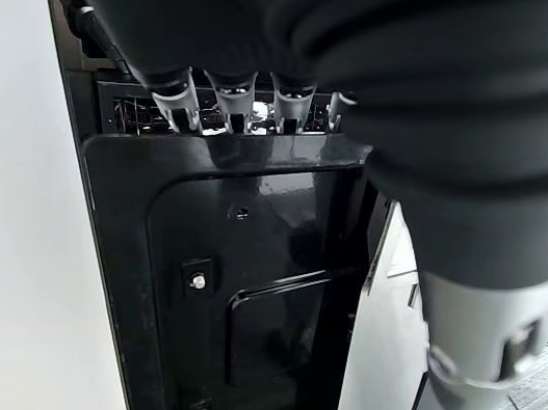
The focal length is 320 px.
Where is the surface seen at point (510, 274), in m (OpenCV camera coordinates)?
(0.044, 0.013, 0.059)

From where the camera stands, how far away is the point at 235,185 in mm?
154

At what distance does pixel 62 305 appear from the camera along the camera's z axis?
1.179ft

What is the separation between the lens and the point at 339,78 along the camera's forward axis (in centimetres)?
6.4

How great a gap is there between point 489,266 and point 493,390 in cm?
3.4

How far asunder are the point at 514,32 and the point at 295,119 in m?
0.110

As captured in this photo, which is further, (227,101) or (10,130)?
(10,130)

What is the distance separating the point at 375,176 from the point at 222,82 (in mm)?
81

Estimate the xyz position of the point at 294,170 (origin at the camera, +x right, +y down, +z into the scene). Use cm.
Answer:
(1.0, -1.6, 15.9)

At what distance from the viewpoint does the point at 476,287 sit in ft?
0.205

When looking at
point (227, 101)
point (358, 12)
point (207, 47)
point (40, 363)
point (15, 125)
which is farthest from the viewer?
point (40, 363)

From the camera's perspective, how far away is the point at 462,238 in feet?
0.193

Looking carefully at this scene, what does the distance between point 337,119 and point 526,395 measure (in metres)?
0.913

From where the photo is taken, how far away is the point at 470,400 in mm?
73

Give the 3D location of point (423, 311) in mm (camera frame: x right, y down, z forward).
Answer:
(37, 26, 77)

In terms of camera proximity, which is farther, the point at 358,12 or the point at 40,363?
the point at 40,363

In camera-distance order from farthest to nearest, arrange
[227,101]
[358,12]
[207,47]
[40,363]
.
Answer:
[40,363], [227,101], [207,47], [358,12]

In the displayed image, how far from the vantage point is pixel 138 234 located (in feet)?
0.458

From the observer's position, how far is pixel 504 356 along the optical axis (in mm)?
66

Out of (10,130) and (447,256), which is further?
(10,130)

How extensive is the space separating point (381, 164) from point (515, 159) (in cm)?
2.3

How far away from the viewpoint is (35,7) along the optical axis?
257 mm

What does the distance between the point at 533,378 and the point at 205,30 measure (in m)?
1.021
